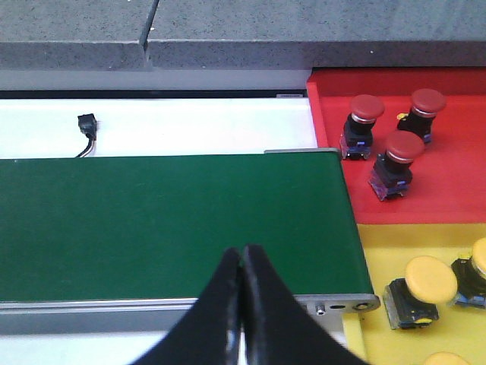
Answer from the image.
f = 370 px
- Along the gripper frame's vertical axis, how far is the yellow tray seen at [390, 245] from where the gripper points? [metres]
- 0.132 metres down.
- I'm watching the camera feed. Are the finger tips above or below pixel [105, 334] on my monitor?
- Above.
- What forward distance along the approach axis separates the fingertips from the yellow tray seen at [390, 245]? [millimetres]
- Around 237 millimetres.
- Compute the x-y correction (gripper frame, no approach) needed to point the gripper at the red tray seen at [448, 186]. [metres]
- 0.233 metres to the right, then 0.095 metres down.
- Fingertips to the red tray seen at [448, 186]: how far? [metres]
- Around 0.395 metres.
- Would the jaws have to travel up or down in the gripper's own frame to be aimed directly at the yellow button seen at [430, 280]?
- Down.
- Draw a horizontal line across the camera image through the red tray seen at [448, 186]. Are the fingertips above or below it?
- Below.
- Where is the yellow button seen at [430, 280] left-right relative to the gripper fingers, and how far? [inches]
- 5.5 inches to the right.
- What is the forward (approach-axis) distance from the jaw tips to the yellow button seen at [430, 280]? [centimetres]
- Around 14.1 centimetres.
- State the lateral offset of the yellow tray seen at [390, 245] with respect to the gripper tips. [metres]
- 0.148 metres to the right.
